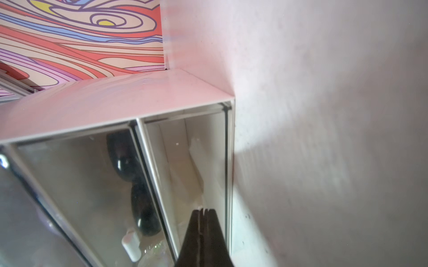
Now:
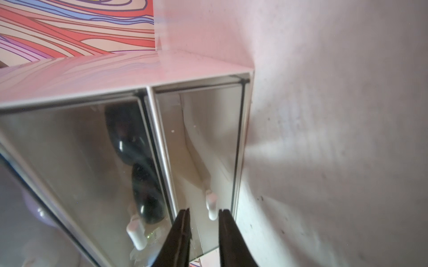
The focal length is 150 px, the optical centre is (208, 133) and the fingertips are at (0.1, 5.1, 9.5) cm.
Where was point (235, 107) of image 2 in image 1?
[221, 130]
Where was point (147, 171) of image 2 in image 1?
[141, 189]
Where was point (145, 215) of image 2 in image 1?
[142, 227]
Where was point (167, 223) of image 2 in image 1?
[163, 235]
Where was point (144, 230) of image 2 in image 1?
[139, 242]
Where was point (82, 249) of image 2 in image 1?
[83, 258]
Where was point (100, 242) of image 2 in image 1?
[99, 252]
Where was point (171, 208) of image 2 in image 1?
[164, 222]
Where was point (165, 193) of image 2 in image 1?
[157, 208]
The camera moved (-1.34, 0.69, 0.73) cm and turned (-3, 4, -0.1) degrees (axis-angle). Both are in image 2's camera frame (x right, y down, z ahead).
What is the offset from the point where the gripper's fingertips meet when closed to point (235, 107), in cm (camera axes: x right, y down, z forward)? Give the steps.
Same point in image 1: (221, 130)
Lens distortion: small
Corrected for the turn = (221, 130) rotated by (3, -4, 0.1) degrees = (211, 122)
Shift in x = 211 − 235 = -24 px
Pixels from centre = 211 − 208 = 3 px
Depth = (focal length × move right − pixels from centre × move ahead) ÷ shift = (150 × (-1.34) − 3 × 0.73) ÷ (-24) = (-201 − 2.19) ÷ (-24) = -203.19 ÷ (-24) = 8.5 cm
Right of the camera = (x − centre x) × depth ÷ focal length = (235 − 208) × 8.5 ÷ 150 = 1.5 cm
Down from the camera = (y − centre y) × depth ÷ focal length = (107 − 133) × 8.5 ÷ 150 = -1.5 cm
From the fingertips = (right, down, depth) − fingertips = (1.5, -1.5, 8.5) − (0.1, 5.1, 9.5) = (1.4, -6.6, -1.0) cm
Between the fingers? no
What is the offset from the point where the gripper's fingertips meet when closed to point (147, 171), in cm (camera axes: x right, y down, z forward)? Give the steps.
Same point in image 1: (141, 189)
Lens distortion: small
Corrected for the turn = (141, 189) rotated by (3, -4, 0.1) degrees = (129, 182)
Shift in x = 129 − 147 = -18 px
Pixels from centre = 129 − 208 = -79 px
Depth = (focal length × move right − pixels from centre × move ahead) ÷ shift = (150 × (-1.34) − (-79) × 0.73) ÷ (-18) = (-201 − (-57.67)) ÷ (-18) = -143.33 ÷ (-18) = 8.0 cm
Right of the camera = (x − centre x) × depth ÷ focal length = (147 − 208) × 8.0 ÷ 150 = -3.3 cm
Down from the camera = (y − centre y) × depth ÷ focal length = (171 − 133) × 8.0 ÷ 150 = 2.0 cm
From the fingertips = (right, down, depth) − fingertips = (-3.3, 2.0, 8.0) − (0.1, 5.1, 9.5) = (-3.4, -3.1, -1.5) cm
Between the fingers? no
